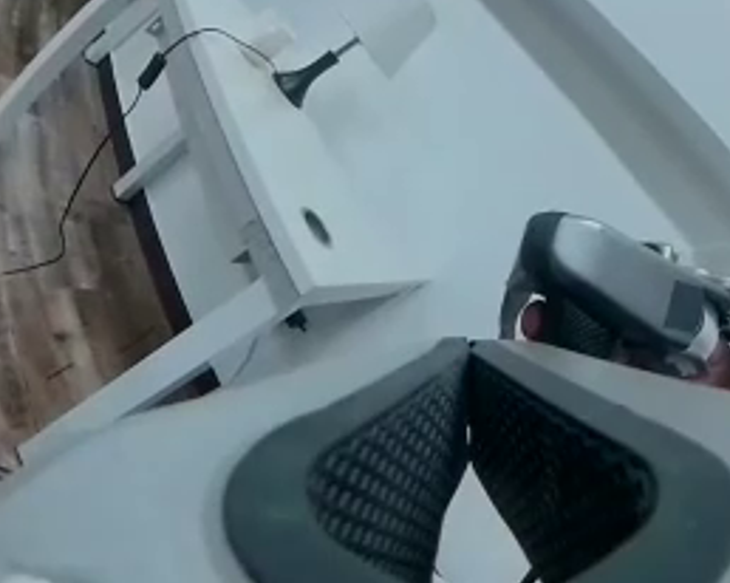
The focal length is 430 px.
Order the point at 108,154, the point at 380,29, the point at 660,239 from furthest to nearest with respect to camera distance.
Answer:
the point at 108,154 > the point at 660,239 > the point at 380,29

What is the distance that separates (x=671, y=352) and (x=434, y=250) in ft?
2.932

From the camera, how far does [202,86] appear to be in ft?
1.866

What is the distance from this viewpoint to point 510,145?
0.954 m

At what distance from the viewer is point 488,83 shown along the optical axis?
3.163 ft

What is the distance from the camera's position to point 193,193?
4.195ft

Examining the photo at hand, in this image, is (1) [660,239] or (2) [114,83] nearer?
(1) [660,239]

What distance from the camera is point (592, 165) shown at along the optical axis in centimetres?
88.8

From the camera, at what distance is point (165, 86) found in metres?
1.348

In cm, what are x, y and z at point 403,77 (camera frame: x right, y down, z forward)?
(8.8, -56.3, 104.3)

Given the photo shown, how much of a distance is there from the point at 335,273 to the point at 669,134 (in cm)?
86.6

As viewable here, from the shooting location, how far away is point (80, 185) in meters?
1.206

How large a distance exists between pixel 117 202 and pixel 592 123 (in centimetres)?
143.4

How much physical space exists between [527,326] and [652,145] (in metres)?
0.953

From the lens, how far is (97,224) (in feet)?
4.004

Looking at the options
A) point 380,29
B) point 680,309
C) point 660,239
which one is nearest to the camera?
point 680,309

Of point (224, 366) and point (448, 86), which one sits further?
point (224, 366)

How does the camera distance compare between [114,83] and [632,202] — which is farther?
[114,83]

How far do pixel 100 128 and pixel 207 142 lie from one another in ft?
3.758

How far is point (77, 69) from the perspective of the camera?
1369 millimetres

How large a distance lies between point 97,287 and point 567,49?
1.395 meters

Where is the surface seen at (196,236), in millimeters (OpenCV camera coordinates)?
(-496, -141, 1270)

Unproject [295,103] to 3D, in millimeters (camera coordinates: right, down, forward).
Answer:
(-160, -386, 856)
